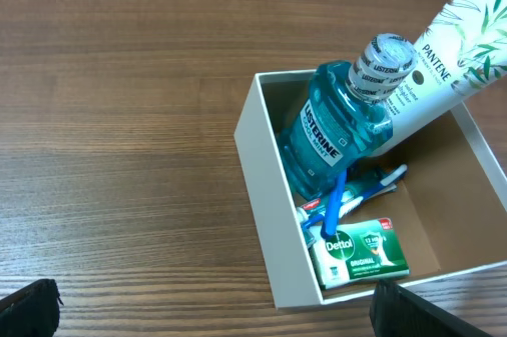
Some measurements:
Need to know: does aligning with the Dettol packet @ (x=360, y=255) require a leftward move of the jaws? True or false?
false
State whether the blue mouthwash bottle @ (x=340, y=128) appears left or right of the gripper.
right
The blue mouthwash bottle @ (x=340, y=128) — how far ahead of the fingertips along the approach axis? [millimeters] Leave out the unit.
159
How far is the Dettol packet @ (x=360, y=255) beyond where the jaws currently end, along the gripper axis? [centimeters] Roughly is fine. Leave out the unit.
16
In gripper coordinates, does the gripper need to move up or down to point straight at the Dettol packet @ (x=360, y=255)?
down
